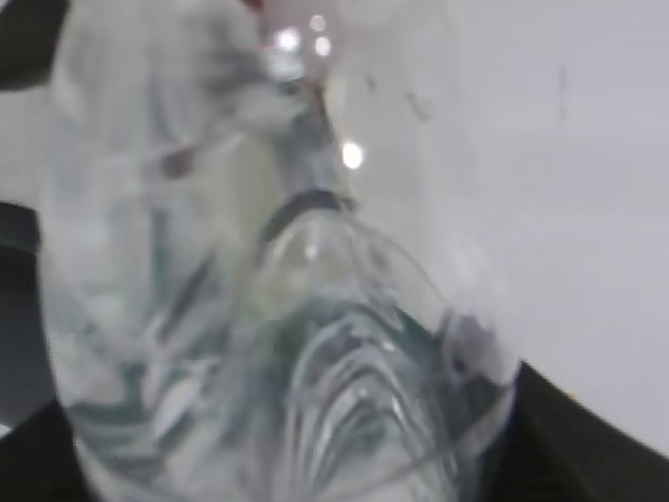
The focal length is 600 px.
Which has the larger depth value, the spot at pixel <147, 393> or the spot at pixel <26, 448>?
the spot at pixel <147, 393>
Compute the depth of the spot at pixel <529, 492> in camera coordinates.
8 centimeters
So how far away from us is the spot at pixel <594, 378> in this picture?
43 centimeters
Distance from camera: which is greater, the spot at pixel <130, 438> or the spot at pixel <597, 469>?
the spot at pixel <130, 438>
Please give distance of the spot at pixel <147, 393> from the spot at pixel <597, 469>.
7 centimeters
